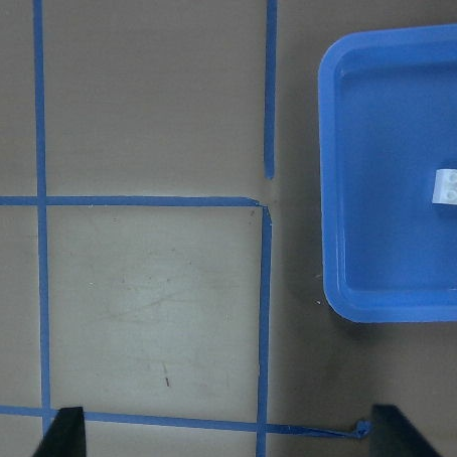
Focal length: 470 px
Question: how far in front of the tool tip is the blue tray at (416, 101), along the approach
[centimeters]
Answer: 30.6 centimeters

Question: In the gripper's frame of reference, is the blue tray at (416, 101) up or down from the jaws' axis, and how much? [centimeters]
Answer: 16.0 centimeters up

